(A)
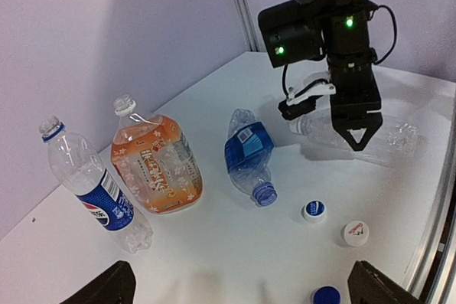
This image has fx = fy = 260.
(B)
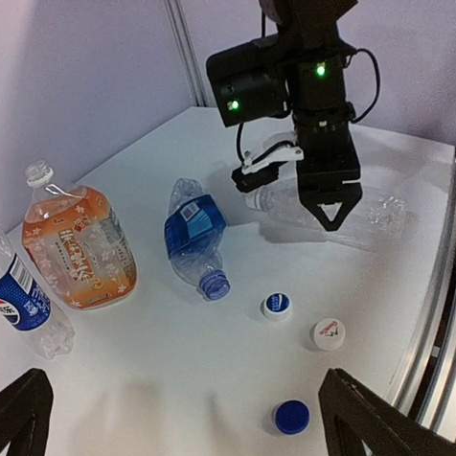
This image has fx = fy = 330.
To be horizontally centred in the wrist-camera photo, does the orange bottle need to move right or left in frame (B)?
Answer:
Right
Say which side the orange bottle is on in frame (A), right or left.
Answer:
Left
